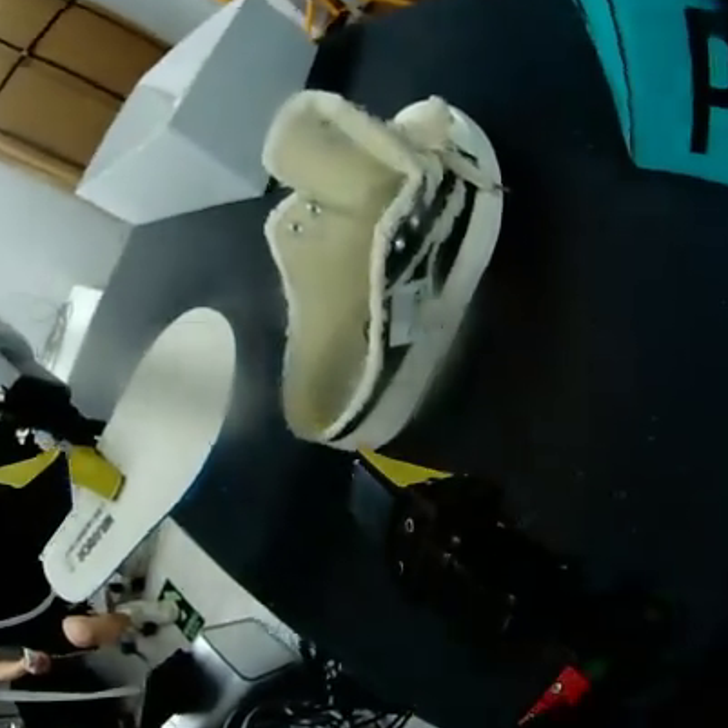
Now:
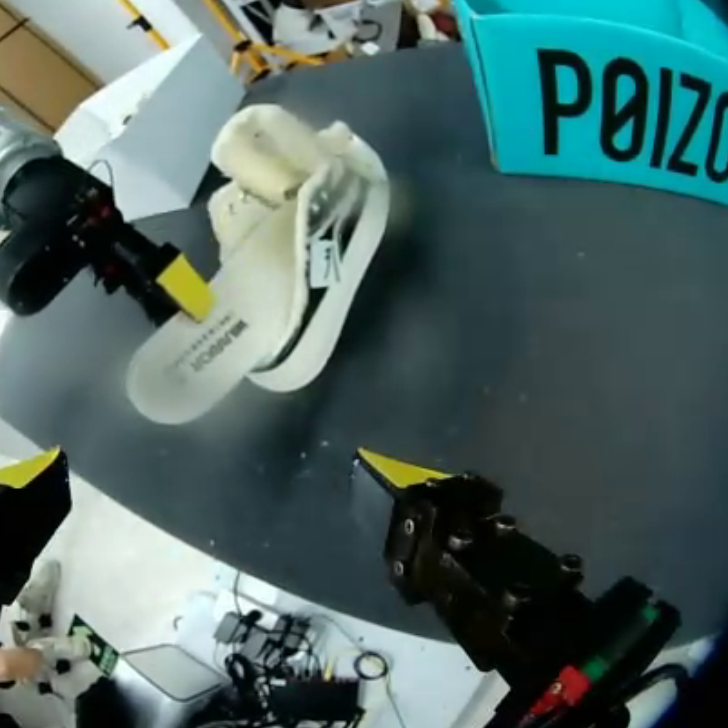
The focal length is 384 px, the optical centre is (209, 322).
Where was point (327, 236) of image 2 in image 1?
[417, 275]
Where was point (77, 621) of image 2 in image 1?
[168, 586]
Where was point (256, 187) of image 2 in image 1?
[327, 196]
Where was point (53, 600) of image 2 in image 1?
[147, 565]
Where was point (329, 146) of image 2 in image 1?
[421, 138]
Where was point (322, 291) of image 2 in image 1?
[405, 348]
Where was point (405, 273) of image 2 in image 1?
[520, 312]
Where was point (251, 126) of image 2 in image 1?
[312, 116]
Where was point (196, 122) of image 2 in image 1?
[261, 91]
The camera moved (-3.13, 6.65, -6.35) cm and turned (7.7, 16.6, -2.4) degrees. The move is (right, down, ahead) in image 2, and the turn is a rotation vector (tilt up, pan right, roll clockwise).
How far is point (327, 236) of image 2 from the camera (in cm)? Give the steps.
Match in image 1: (417, 275)
Lens distortion: too large to triangulate
Estimated depth ≈ 27.1 cm
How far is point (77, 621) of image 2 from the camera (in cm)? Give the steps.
Match in image 1: (168, 586)
Lens distortion: too large to triangulate
Estimated depth ≈ 111.1 cm
